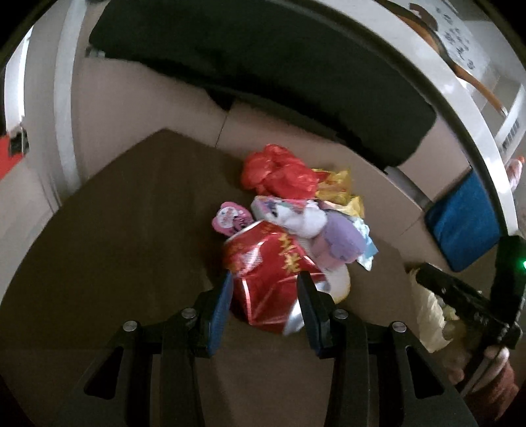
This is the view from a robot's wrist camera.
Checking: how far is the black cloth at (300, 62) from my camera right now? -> 205mm
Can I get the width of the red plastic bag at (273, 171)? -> 103mm
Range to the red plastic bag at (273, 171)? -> 261mm
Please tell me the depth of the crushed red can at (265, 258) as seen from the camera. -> 166mm
